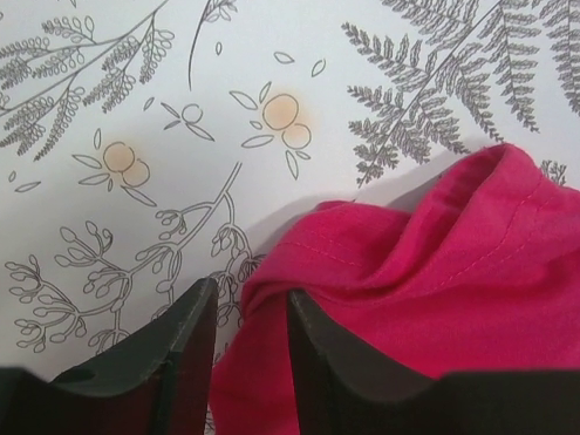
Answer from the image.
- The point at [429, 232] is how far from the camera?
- 0.158 m.
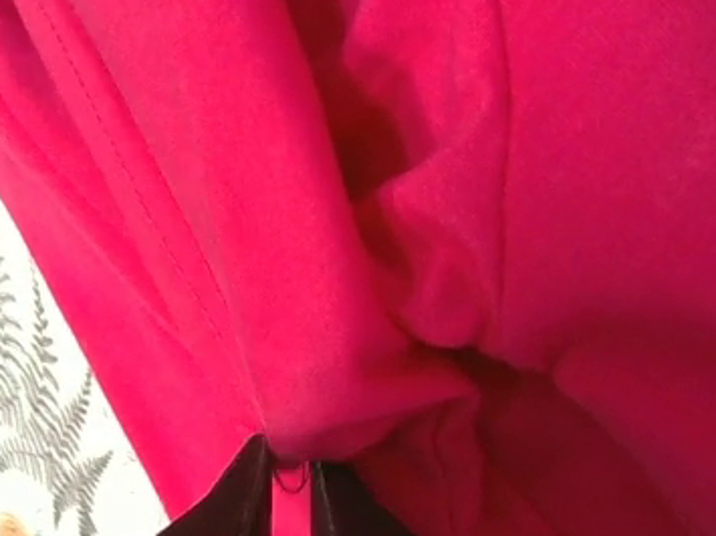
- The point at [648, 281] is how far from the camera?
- 0.103 m.
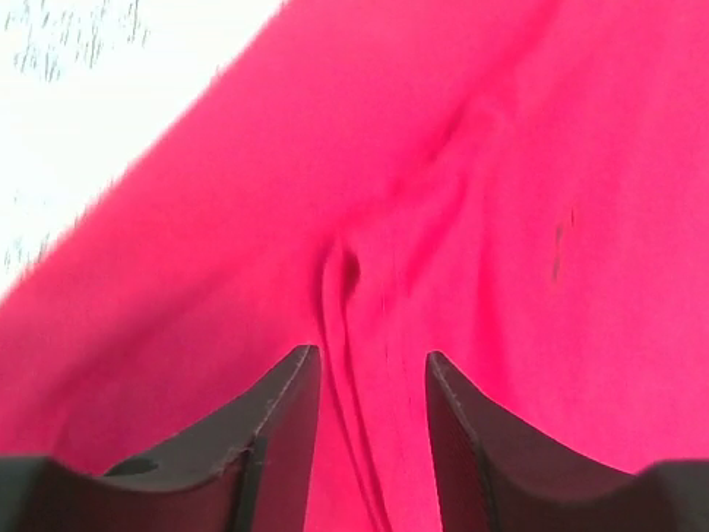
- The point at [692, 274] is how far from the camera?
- 0.242 m.
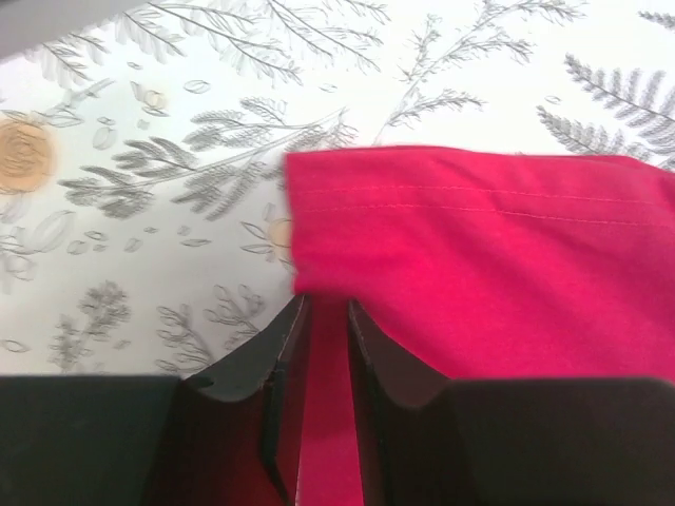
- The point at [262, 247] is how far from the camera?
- 0.154 m.
